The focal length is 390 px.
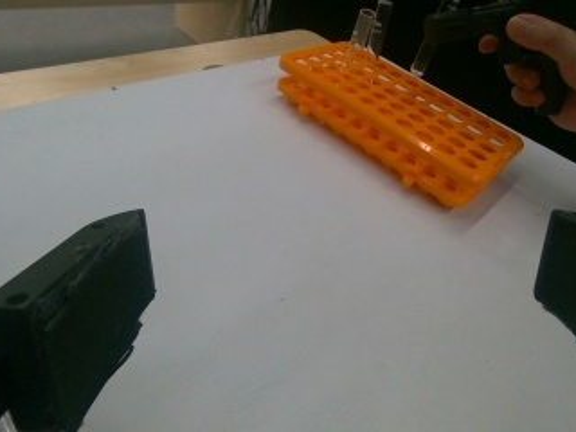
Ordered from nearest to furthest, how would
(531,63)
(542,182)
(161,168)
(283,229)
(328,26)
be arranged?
(283,229)
(161,168)
(531,63)
(542,182)
(328,26)

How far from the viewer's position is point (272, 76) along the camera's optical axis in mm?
483

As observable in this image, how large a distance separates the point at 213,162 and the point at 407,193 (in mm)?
180

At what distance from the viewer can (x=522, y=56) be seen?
34.4 centimetres

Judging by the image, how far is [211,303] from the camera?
24.4cm

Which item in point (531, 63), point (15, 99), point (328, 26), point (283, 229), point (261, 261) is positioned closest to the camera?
point (261, 261)

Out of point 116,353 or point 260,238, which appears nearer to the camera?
point 116,353

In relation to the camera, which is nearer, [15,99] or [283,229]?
[283,229]

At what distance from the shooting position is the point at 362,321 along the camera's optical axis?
0.255m

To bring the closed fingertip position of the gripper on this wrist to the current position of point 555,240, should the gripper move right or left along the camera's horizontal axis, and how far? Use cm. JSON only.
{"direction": "right", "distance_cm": 4.6}

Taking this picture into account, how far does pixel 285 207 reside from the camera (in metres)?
0.318

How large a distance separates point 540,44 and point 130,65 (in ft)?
1.416

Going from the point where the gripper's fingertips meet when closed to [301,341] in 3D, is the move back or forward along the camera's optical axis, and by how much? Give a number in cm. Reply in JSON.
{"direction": "forward", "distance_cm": 12.5}

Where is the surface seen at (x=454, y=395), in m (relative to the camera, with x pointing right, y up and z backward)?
(0.099, -0.107, -0.229)

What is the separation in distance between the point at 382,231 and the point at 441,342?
0.329ft

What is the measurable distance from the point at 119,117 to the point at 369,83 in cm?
24.8

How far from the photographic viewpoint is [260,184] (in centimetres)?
33.3

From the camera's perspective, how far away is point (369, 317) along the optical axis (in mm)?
257

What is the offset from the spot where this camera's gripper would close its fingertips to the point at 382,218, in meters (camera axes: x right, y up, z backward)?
(0.067, 0.000, -0.220)

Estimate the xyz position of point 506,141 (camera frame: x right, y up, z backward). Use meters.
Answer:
(0.215, 0.074, -0.375)

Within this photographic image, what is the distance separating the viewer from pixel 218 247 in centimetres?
27.7

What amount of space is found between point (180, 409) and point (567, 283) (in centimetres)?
18.3

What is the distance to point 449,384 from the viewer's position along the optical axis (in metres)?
0.233

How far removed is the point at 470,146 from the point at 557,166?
0.190m

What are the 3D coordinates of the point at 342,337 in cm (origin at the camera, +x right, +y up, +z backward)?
(3.4, -7.6, -24.3)

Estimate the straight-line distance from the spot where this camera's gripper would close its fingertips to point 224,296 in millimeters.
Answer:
156

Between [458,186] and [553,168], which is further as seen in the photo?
[553,168]
